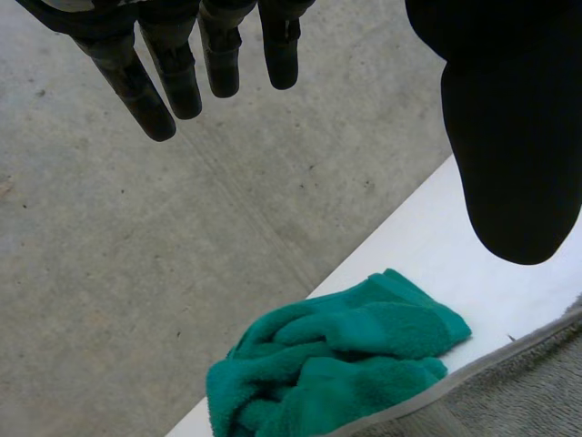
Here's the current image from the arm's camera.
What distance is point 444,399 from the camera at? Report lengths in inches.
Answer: Roughly 8.0 inches
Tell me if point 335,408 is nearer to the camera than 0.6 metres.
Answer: Yes
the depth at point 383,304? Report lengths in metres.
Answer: Roughly 0.309 metres
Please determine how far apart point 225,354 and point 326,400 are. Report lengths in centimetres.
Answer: Roughly 30.5 centimetres
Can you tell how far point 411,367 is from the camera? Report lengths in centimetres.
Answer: Roughly 23.4 centimetres
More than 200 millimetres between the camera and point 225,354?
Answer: Yes
